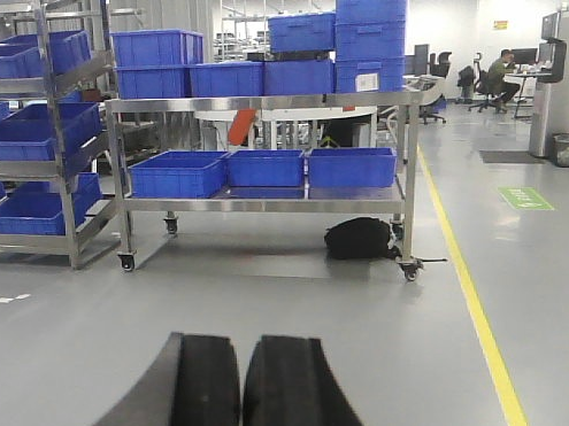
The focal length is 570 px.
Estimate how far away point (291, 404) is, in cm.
8.6
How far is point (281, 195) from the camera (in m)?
2.73
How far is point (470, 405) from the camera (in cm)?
168.4
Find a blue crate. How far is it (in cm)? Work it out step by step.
Pixel: (307, 31)
Endpoints: (271, 33), (334, 31)
Apparent size = √((334 - 271)² + (33 - 31)²) = 63 px
Actual size ≈ 28.3 cm
Depth = focal length × actual size / apparent size = 570 × 28.3 / 63 = 256.0 cm
